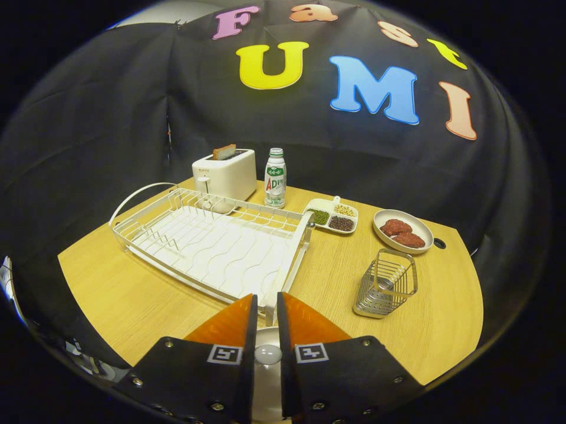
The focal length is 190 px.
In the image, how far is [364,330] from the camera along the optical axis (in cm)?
23.8

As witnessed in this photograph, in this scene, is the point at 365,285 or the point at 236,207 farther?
the point at 236,207

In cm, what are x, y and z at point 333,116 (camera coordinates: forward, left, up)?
(62.3, -19.6, 41.1)

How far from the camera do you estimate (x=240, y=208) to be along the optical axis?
57.0cm

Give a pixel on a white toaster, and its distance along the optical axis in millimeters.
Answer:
(226,174), 467 millimeters

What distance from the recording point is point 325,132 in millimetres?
666

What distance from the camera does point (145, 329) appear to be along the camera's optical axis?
0.195m

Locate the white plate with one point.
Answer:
(267,355)

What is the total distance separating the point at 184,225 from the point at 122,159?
0.571m

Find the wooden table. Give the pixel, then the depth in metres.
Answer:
[135, 295], 0.255 metres

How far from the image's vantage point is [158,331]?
0.201 meters

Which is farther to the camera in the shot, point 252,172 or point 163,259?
point 252,172

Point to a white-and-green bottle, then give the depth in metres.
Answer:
[274,178], 0.521 metres

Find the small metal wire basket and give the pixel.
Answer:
(386, 284)

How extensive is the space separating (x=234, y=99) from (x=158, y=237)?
0.685 m

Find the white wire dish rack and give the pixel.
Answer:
(217, 241)

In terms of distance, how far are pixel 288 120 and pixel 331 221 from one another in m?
0.479

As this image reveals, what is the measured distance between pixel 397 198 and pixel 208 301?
0.780 m

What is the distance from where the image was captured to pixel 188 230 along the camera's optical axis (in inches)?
17.28

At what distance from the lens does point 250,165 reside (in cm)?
58.7

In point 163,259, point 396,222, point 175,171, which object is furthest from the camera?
point 175,171

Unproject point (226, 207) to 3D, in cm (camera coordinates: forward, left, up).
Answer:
(50.7, 15.1, 1.4)

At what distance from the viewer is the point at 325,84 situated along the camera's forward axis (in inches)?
21.99
